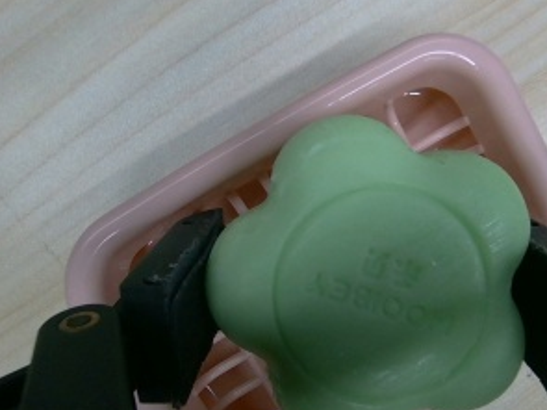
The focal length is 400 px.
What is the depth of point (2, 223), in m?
0.123
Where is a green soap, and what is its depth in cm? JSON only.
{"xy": [360, 271], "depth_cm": 6.9}
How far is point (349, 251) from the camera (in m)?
0.068
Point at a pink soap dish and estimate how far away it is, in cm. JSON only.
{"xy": [434, 88], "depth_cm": 11.4}
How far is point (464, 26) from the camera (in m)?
0.129
